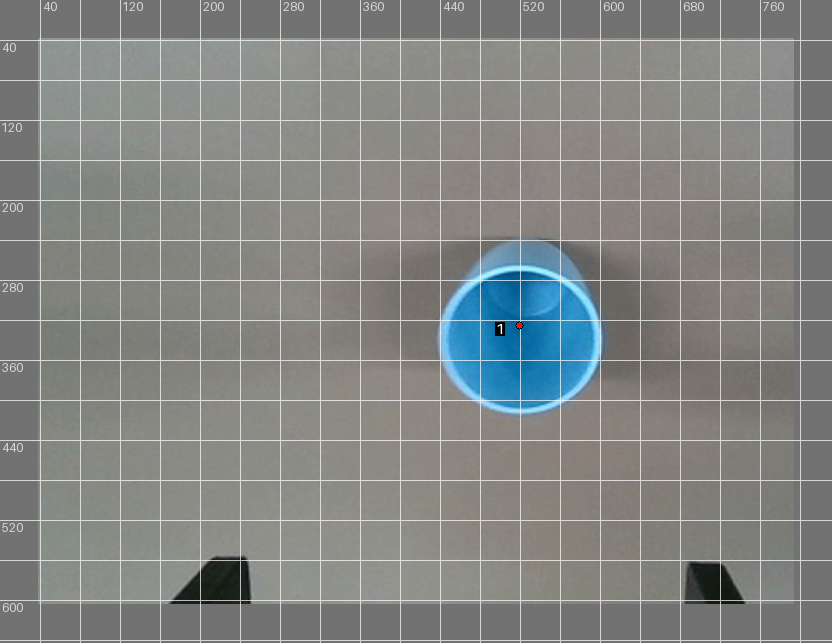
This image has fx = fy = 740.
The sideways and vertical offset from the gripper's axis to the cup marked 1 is 0.011 meters to the right and 0.015 meters up.
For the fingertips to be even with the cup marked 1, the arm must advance 0.294 meters.
